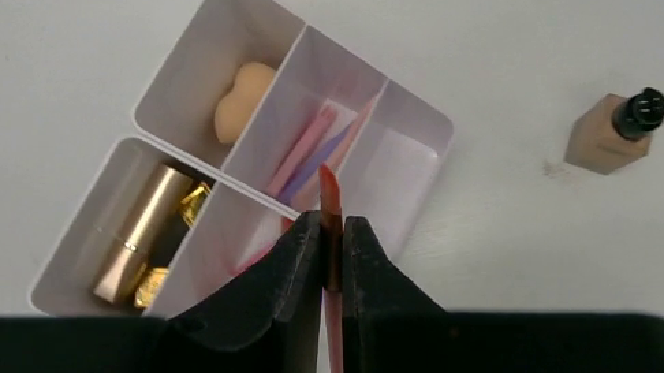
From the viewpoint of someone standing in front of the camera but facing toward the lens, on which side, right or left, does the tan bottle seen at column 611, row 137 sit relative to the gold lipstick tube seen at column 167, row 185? left
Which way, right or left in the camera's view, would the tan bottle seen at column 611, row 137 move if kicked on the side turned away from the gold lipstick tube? left
